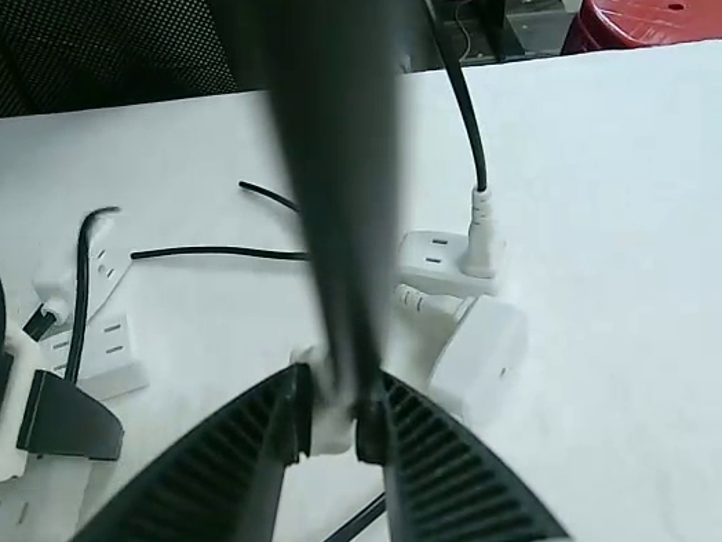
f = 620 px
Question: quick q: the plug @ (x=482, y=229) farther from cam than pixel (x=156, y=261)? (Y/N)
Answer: N

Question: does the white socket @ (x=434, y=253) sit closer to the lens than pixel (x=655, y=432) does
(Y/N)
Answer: N

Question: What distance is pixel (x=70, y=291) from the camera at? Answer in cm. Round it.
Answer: The distance from the camera to pixel (x=70, y=291) is 28 cm.

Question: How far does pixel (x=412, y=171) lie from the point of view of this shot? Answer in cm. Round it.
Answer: The camera sees pixel (x=412, y=171) at a depth of 34 cm.

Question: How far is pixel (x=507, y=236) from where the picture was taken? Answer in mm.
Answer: The estimated depth of pixel (x=507, y=236) from the camera is 302 mm.

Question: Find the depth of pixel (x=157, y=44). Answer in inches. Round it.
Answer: The z-distance from the camera to pixel (x=157, y=44) is 20 in.

